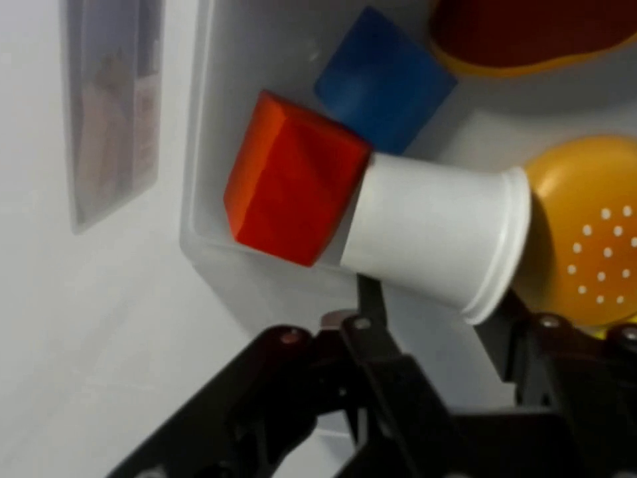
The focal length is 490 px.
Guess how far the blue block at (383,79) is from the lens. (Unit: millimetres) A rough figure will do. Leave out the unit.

137

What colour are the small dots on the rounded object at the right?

White

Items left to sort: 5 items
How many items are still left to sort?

5 items

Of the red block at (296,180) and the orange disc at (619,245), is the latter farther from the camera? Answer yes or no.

yes

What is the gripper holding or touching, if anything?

It appears to be touching a cup

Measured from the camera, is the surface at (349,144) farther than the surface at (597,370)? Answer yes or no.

yes

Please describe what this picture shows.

A black gripper reaches into a pale plastic bin that holds a white cup, a red block, a blue block and a rounded orange object with dots.

